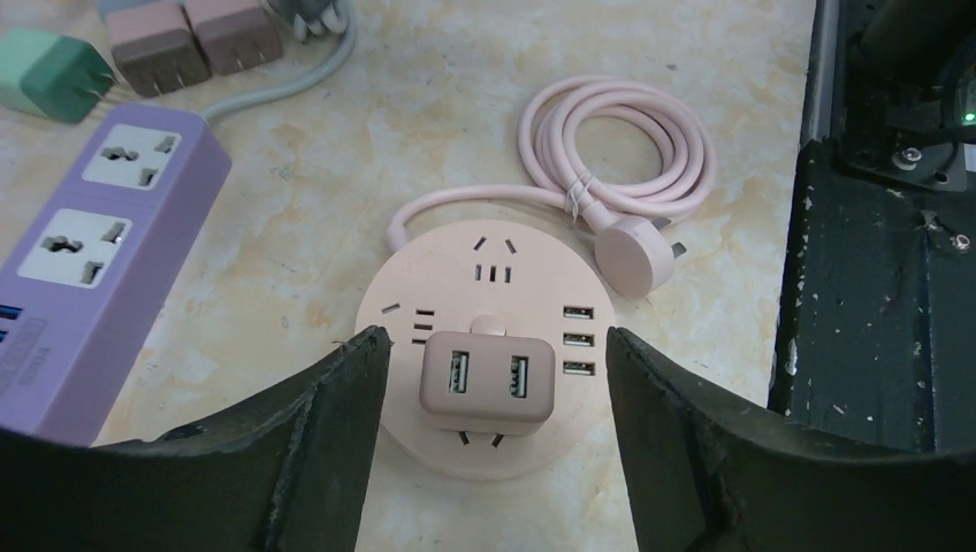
What horizontal direction, left or right, takes the socket at [435, 298] to the plug at [55, 74] in this picture? Answer in JSON.
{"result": "left"}
Picture-wise, is the socket at [435, 298] up or down from the plug at [55, 74]? Answer in JSON.
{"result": "down"}
